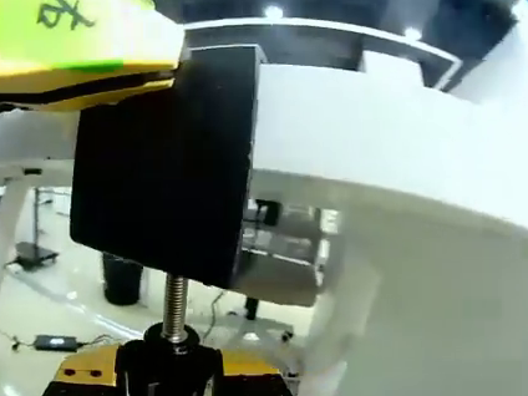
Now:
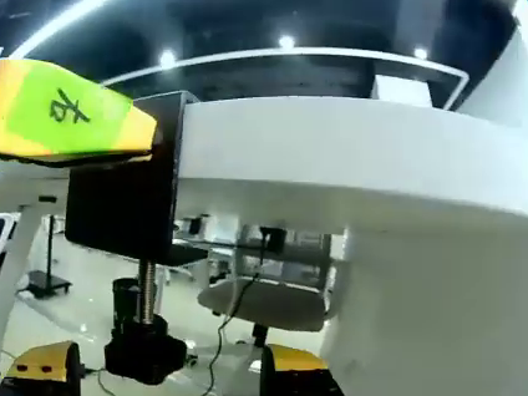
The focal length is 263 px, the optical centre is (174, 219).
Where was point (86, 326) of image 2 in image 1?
[74, 295]
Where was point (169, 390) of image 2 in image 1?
hidden
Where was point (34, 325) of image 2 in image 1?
[25, 299]
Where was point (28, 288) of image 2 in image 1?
[15, 260]
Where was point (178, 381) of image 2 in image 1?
hidden
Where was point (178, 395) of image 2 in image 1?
hidden
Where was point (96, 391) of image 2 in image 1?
hidden
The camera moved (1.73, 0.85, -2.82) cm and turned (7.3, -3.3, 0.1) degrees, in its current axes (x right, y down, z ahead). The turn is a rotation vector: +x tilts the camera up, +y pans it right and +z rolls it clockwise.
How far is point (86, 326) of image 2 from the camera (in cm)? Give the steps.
In image 1: (74, 295)
Lens distortion: too large to triangulate
Depth ≈ 139.3 cm
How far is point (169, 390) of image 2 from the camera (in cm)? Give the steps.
In image 1: hidden, so can't triangulate
Depth ≈ 90.4 cm
